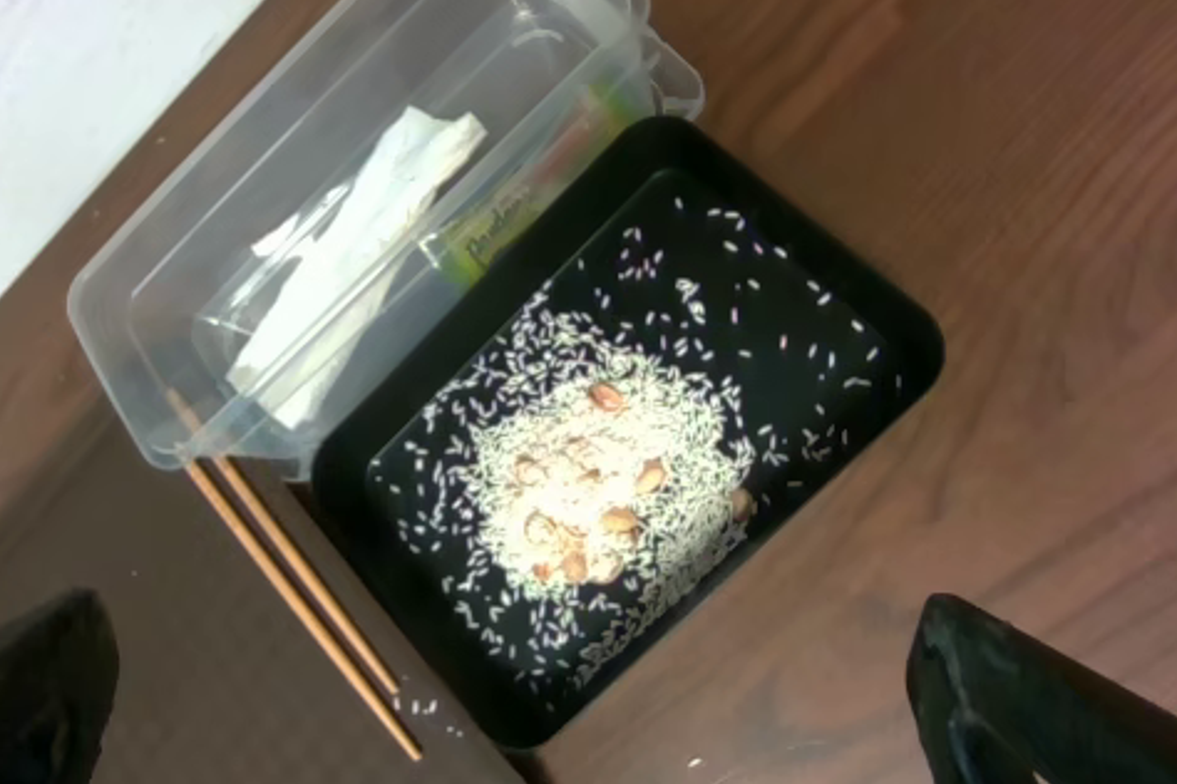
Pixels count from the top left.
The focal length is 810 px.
The width across the black tray at pixel <833, 331> works out to 19.0 cm.
The z-distance from the camera to the black tray at pixel <833, 331> is 38.3 cm.
Judging from the image, the black tray at pixel <833, 331> is about 28.7 cm long.
